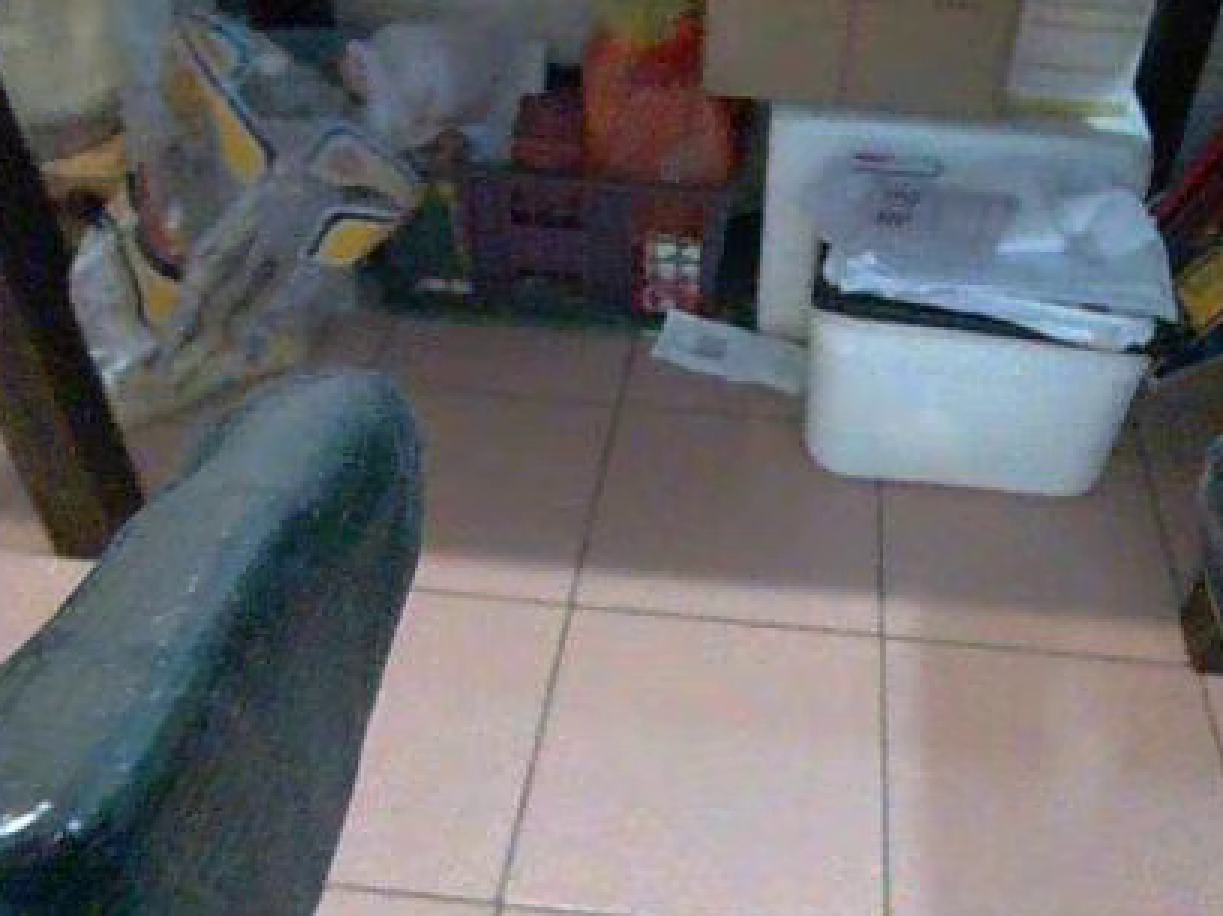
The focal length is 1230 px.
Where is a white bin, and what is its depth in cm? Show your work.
Pixel: (911, 403)
Edges: (809, 389), (1119, 428)
Apparent span = sqrt((1119 - 809)^2 + (428 - 389)^2) = 312 px
True span: about 28.9 cm
Distance from the camera = focal length * true span / apparent span = 1230 * 28.9 / 312 = 113.9 cm
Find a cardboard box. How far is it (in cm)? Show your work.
Pixel: (818, 16)
Edges: (708, 8), (1010, 37)
Apparent span = sqrt((1010 - 708)^2 + (37 - 8)^2) = 303 px
True span: about 29.0 cm
Distance from the camera = focal length * true span / apparent span = 1230 * 29.0 / 303 = 117.7 cm
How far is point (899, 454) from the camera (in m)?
1.189
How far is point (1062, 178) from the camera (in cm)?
116.5
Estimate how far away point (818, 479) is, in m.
1.210
